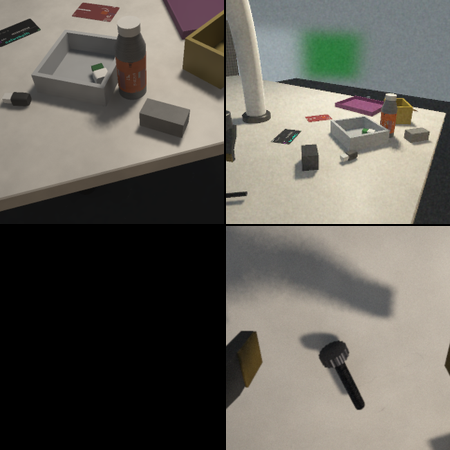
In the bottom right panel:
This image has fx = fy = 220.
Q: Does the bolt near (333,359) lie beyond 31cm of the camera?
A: no
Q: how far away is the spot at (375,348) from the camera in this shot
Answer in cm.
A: about 15.6cm
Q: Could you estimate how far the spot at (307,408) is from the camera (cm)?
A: about 19.0cm
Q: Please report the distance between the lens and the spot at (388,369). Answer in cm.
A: about 16.7cm
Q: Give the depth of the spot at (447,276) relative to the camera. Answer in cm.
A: about 12.5cm
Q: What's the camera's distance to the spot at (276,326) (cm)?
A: about 14.7cm
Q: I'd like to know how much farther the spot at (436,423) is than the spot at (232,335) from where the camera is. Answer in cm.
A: about 4.7cm
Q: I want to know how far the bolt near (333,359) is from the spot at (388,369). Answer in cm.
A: about 5.0cm
